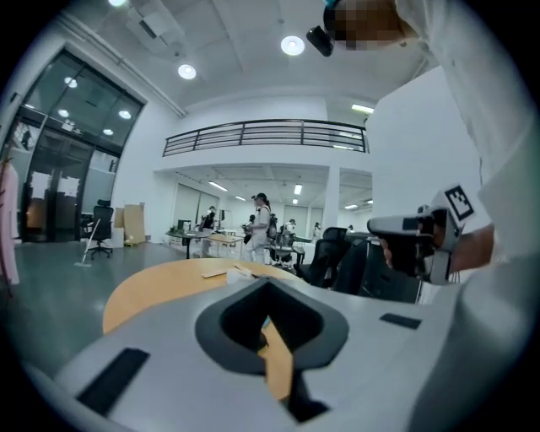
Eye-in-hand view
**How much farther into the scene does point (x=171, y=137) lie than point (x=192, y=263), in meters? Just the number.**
2.38

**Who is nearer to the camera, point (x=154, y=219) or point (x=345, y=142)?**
point (x=345, y=142)

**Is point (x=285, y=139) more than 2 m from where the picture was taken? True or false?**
True

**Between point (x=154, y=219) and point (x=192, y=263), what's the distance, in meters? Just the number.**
3.99

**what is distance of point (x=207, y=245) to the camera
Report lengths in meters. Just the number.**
3.60

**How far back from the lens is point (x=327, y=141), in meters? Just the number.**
2.61

